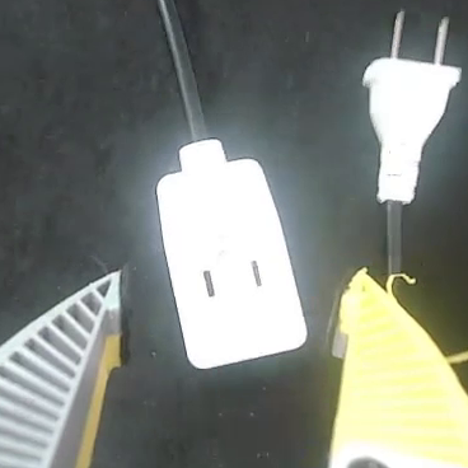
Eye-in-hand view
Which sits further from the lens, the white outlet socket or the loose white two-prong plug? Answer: loose white two-prong plug
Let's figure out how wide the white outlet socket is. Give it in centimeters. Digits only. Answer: 3.0
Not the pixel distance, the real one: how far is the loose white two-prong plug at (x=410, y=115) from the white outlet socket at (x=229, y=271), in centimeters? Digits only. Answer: 7.1
